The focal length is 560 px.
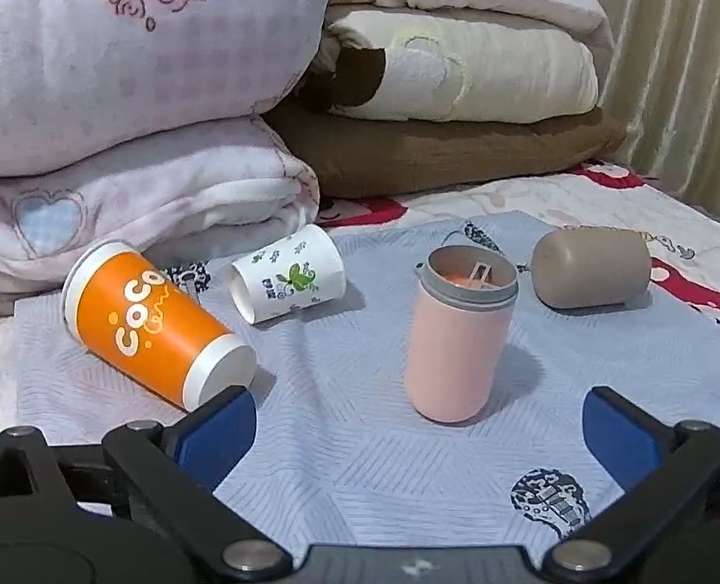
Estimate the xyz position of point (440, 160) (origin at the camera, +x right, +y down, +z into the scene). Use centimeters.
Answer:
(11.0, -18.3, 75.8)

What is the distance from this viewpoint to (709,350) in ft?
1.557

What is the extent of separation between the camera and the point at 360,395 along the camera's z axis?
0.402 m

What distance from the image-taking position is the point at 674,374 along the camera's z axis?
0.440 metres

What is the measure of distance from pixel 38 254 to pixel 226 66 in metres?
0.231

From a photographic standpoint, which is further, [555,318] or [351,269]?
[351,269]

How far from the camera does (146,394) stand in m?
0.374

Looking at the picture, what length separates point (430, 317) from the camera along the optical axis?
34.0 centimetres

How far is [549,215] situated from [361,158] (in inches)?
11.46

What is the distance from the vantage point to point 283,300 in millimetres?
445

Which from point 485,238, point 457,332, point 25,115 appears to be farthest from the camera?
point 485,238

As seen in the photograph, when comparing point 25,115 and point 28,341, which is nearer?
point 25,115

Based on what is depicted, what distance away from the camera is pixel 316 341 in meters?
0.452

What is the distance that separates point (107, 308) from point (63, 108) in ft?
0.572

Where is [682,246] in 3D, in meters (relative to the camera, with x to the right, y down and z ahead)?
(0.490, -0.066, 0.753)

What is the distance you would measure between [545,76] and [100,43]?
649mm

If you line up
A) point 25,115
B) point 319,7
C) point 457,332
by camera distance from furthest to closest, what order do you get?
point 319,7 → point 25,115 → point 457,332

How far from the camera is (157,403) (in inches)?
14.55

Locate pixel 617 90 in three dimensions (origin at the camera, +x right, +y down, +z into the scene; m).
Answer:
(0.680, -0.538, 1.315)

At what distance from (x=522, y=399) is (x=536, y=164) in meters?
0.565

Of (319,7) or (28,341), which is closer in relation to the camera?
(28,341)

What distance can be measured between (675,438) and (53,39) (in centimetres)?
45.7

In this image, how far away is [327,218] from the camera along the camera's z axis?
0.702 m
